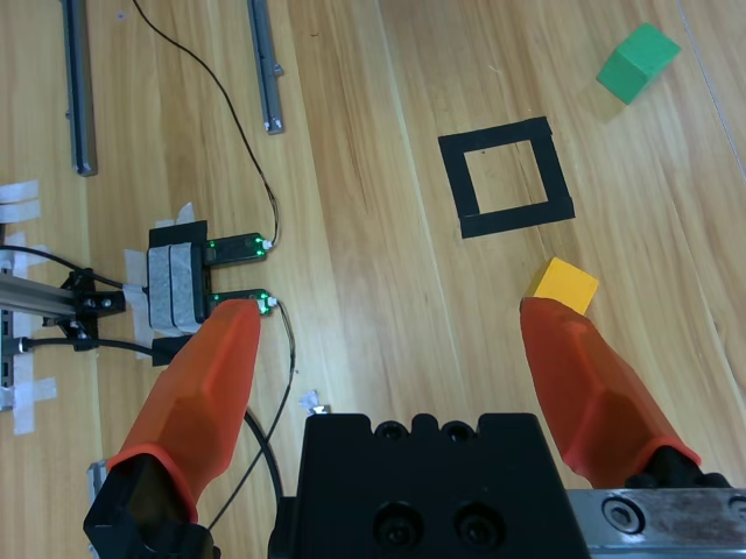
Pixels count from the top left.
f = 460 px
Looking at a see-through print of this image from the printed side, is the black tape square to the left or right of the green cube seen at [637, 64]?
Left
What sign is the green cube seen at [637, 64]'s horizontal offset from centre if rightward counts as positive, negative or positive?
Positive
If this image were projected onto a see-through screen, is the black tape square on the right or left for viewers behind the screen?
Left
